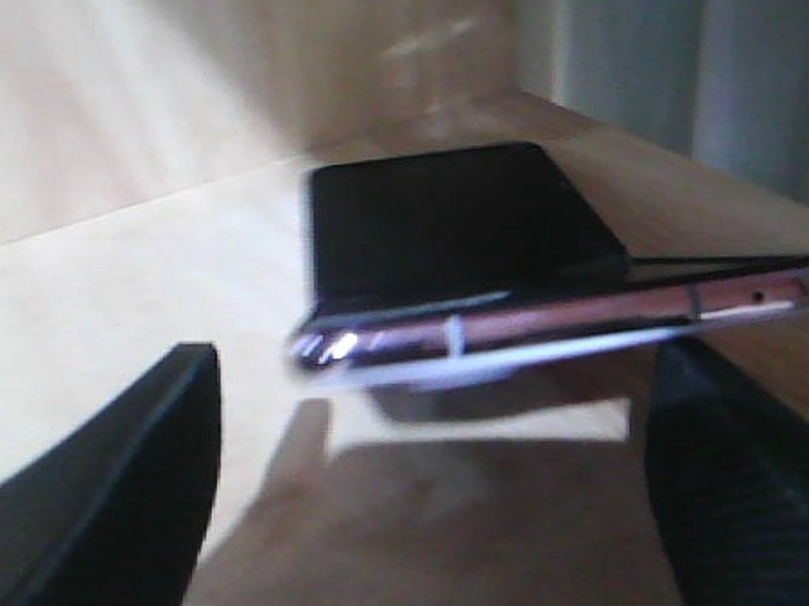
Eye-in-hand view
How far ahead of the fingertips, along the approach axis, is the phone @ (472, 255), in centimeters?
The phone @ (472, 255): 11.6cm.
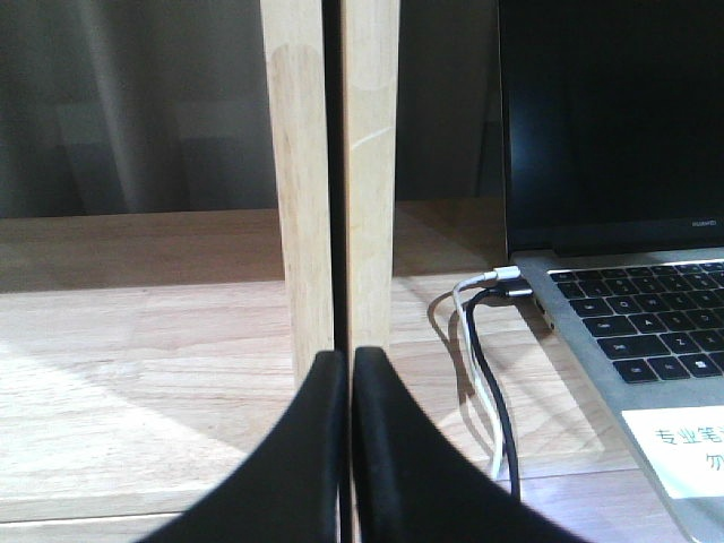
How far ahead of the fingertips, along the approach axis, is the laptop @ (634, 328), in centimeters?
The laptop @ (634, 328): 20.0cm.
